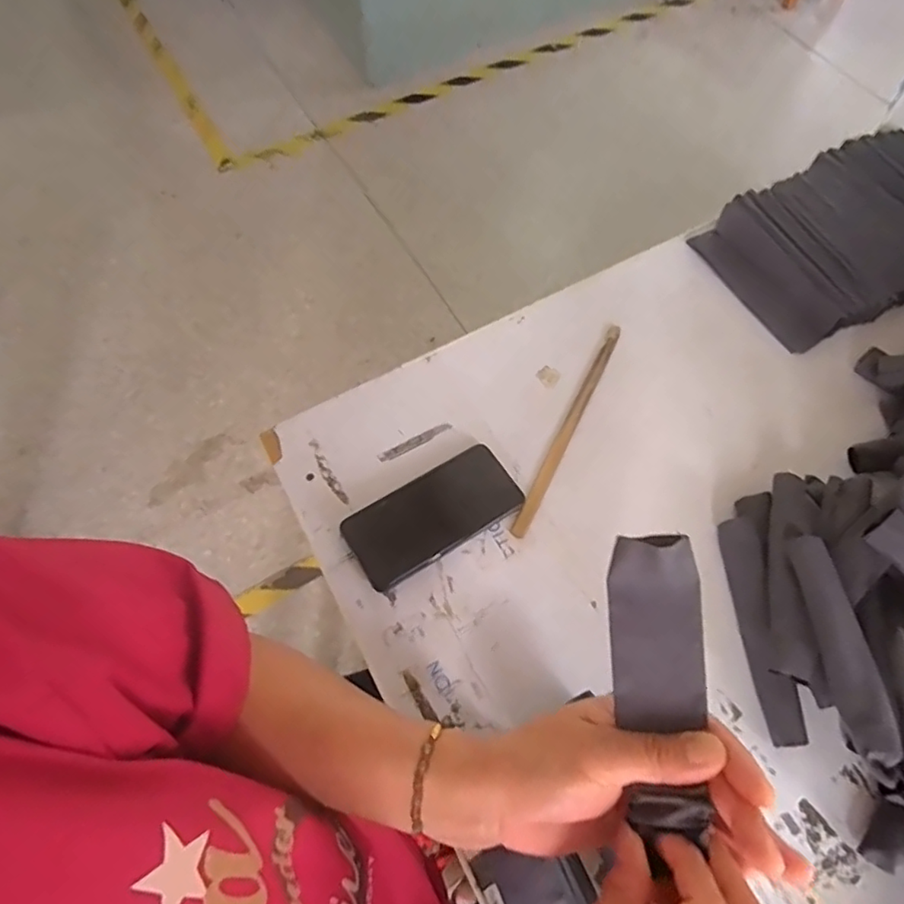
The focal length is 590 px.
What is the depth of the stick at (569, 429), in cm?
60.2
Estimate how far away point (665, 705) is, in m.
0.280
